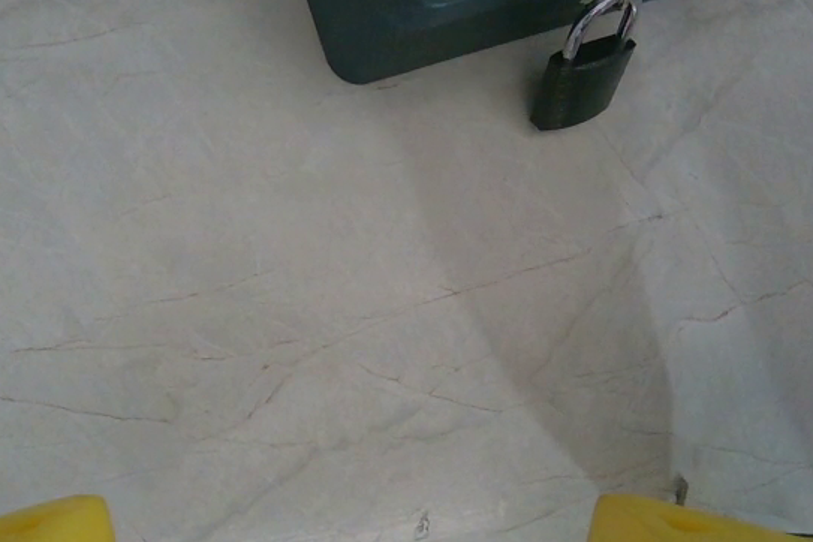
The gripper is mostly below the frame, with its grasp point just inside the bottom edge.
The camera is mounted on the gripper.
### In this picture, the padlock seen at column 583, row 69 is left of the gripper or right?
I'm going with right.

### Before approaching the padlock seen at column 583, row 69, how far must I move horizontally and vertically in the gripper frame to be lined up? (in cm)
You'd move 8.0 cm right and 5.7 cm up.

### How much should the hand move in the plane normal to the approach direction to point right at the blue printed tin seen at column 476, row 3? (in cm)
Move 3.2 cm right and 7.6 cm up.

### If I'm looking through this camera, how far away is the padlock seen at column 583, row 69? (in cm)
The padlock seen at column 583, row 69 sits about 19.9 cm away.

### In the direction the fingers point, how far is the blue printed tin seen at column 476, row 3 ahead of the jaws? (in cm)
9.4 cm along the approach axis.

